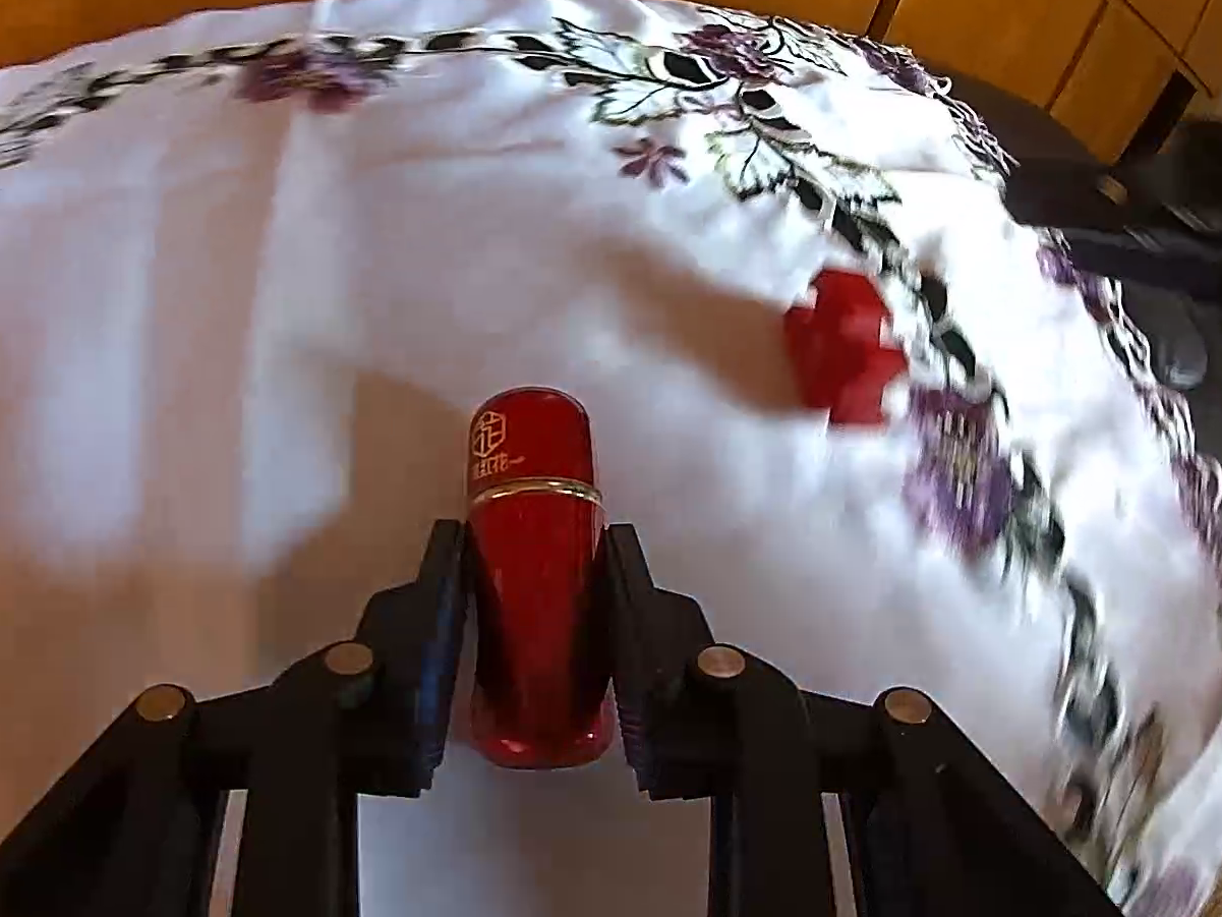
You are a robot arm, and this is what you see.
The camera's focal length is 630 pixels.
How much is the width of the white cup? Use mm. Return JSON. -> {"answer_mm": null}
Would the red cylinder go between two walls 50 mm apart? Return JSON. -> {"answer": true}
